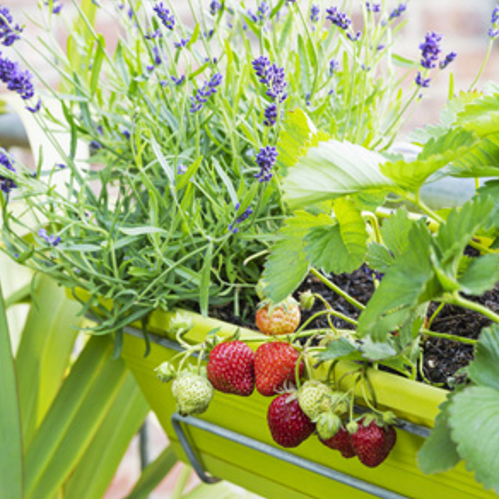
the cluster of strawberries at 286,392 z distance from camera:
75 centimeters
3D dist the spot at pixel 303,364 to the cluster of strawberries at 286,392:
2 centimeters
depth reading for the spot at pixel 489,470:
63 centimeters
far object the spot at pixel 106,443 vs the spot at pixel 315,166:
The spot at pixel 106,443
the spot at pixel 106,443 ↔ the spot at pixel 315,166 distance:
47 centimeters
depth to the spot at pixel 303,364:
77 centimeters
